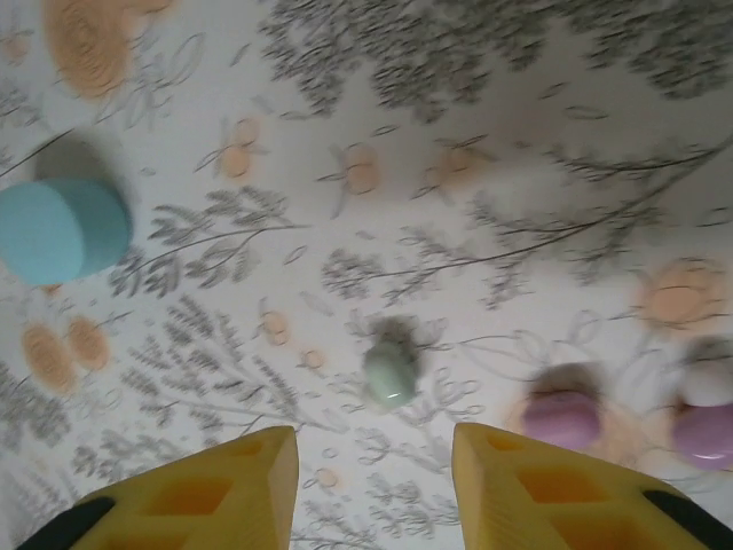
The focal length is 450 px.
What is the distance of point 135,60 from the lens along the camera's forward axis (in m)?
0.158

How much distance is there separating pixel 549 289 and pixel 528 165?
0.114 ft

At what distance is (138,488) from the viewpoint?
0.066m

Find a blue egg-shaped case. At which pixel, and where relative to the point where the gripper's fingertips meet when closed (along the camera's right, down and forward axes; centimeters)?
(57, 229), offset (-11.8, -5.2, 7.2)

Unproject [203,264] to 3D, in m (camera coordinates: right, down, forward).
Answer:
(-0.065, -0.004, 0.174)

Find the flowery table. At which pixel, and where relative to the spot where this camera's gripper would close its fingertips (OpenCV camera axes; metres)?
[515,172], offset (0.038, -0.063, 0.026)

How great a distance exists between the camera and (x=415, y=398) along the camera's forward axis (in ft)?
0.504

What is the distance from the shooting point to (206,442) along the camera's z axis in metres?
0.208

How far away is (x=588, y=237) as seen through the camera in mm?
117

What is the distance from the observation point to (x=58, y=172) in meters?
0.192

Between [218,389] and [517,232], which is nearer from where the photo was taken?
[517,232]

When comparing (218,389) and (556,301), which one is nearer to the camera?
(556,301)

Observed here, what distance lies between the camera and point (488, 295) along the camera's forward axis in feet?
0.434

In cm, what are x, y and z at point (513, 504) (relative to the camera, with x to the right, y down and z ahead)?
(2.0, 3.1, 6.0)

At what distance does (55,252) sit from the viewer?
6.68 inches

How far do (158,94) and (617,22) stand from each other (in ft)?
0.473

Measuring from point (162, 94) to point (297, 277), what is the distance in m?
0.081

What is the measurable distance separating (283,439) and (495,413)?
84mm

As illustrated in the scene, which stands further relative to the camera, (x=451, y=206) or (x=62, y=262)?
(x=62, y=262)
